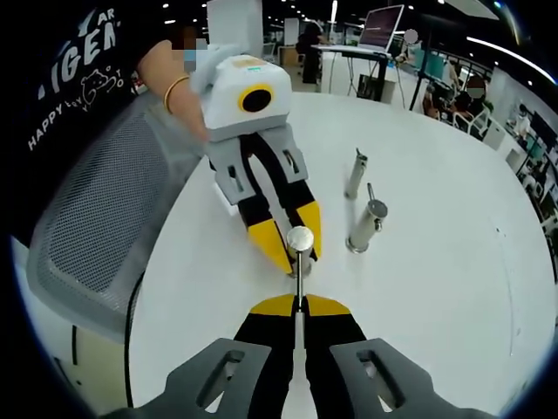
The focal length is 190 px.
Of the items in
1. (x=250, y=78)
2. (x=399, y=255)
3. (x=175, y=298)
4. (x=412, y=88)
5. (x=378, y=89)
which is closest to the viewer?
(x=250, y=78)

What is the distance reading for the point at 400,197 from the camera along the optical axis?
0.235m

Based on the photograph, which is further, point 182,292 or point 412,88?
point 412,88

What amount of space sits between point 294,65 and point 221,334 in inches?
211.07

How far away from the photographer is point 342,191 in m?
0.241

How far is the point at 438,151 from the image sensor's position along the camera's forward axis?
325 mm

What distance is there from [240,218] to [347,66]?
2.025 m

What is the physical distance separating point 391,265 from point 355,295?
0.055 metres

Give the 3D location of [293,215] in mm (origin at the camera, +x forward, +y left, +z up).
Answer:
(154, -2, -2)

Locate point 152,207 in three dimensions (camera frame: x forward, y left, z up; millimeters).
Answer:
(256, 242, 10)

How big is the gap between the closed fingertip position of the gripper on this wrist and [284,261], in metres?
0.029

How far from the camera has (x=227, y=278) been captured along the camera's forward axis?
173 millimetres

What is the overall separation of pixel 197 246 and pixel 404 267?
24.0 cm

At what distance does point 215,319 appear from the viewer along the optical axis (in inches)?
5.80

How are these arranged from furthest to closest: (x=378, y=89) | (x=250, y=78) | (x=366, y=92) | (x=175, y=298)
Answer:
(x=366, y=92), (x=378, y=89), (x=175, y=298), (x=250, y=78)

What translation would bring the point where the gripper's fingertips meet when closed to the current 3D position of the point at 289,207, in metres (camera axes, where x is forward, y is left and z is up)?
(0.030, 0.006, 0.066)

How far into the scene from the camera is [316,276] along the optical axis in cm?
17.5

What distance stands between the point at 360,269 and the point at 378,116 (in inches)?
16.47

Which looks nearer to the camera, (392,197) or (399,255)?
(399,255)

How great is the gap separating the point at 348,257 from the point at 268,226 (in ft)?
0.318

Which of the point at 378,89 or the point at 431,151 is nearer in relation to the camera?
the point at 431,151

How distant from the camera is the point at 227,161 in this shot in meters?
0.144

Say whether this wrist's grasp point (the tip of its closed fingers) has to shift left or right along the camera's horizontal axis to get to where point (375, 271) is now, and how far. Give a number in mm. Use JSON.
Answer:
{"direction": "right", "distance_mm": 85}

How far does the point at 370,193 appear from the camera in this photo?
6.24 inches

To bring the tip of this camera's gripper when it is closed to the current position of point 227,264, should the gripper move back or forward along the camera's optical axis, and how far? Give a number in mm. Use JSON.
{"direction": "forward", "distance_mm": 57}

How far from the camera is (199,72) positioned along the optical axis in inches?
3.74

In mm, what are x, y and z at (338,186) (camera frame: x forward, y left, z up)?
(247, -65, 36)
